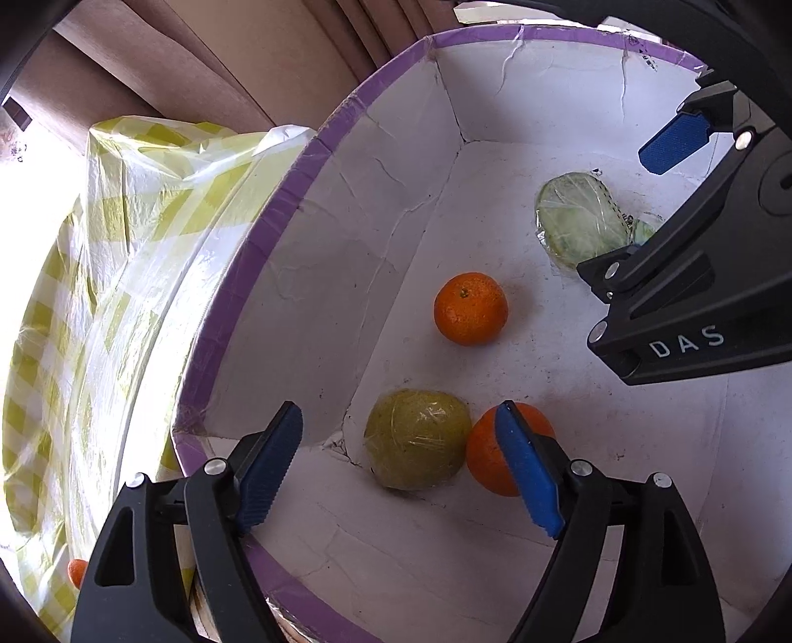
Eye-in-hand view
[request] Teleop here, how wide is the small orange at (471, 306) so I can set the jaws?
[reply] 40 mm.
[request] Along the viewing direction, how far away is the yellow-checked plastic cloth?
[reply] 224 mm.
